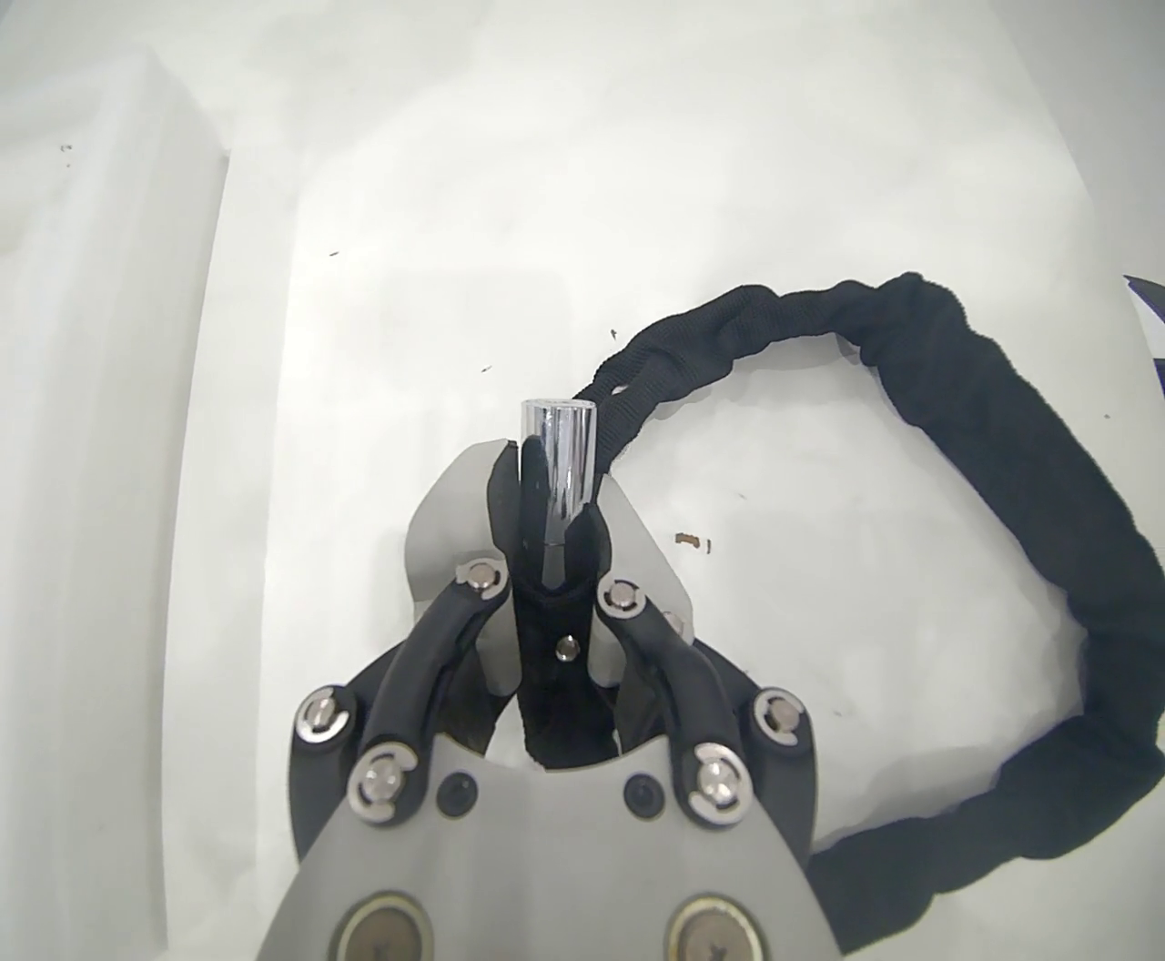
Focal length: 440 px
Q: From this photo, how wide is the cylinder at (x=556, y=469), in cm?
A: 1.8 cm
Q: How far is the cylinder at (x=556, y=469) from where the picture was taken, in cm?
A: 10.7 cm
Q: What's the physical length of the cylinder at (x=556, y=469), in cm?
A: 4.6 cm
